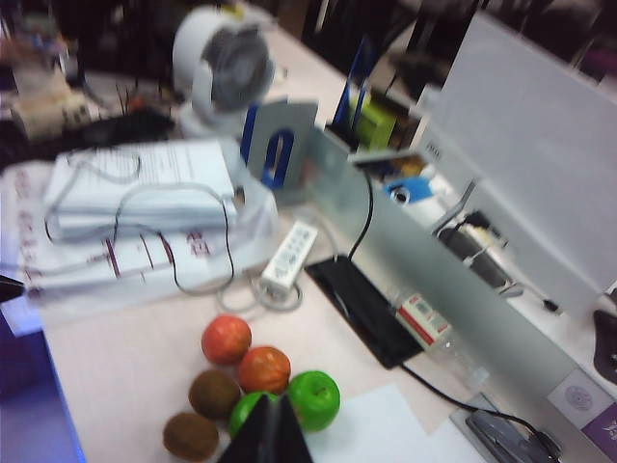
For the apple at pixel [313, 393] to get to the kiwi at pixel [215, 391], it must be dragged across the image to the left.
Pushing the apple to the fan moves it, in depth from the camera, farther
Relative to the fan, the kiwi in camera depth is closer.
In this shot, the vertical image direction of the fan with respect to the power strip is up.
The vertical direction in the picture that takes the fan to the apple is down.
